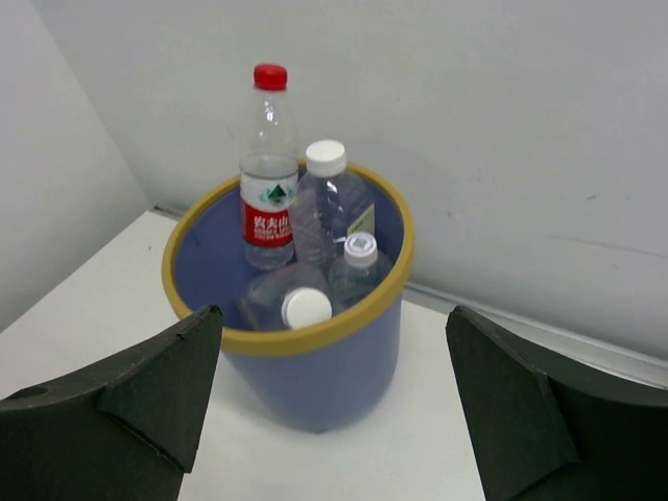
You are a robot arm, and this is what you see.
[request] Camera-to-bin range?
[reply] About 39.3 cm.
[request] What's the wide white cap at column 307, row 305's width?
[reply] About 4.0 cm.
[request] How far does the bin at column 320, row 375 sit from the wide white cap at column 307, row 305?
[reply] About 9.3 cm.
[request] Find the depth of the wide white cap at column 307, row 305.
[reply] About 33.7 cm.
